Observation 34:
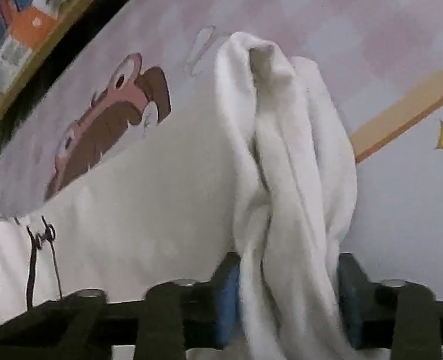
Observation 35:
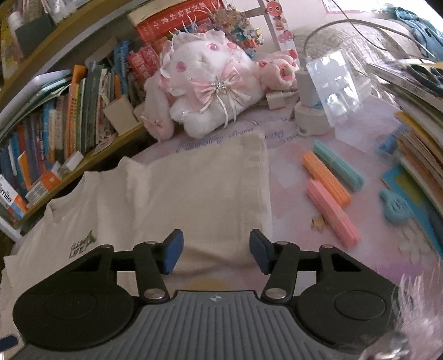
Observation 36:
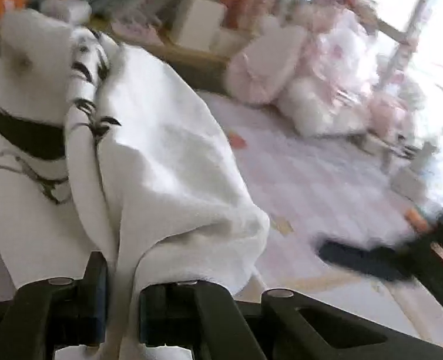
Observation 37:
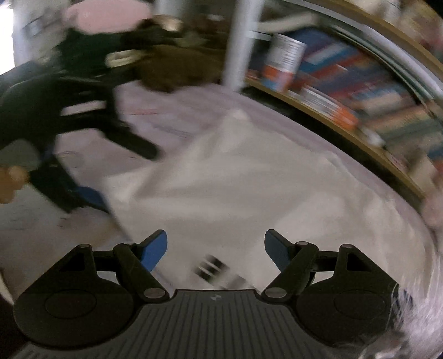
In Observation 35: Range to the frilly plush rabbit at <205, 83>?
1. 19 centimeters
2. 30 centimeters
2. 30 centimeters
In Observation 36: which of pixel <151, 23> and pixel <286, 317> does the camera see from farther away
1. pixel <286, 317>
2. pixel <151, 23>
2. pixel <151, 23>
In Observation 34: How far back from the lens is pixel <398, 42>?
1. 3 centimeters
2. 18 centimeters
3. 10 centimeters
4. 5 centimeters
2. 18 centimeters
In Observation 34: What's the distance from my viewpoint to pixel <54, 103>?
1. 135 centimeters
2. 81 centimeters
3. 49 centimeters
3. 49 centimeters
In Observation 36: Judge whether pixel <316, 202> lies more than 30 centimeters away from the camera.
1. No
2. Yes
2. Yes
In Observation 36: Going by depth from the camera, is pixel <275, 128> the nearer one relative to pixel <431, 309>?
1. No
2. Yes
1. No
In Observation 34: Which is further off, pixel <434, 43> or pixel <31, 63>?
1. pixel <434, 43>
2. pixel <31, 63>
2. pixel <31, 63>
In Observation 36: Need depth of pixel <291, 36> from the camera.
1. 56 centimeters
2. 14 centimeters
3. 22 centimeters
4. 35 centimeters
1. 56 centimeters
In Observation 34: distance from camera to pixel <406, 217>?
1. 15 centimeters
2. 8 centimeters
1. 15 centimeters
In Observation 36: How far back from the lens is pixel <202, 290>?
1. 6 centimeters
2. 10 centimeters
2. 10 centimeters
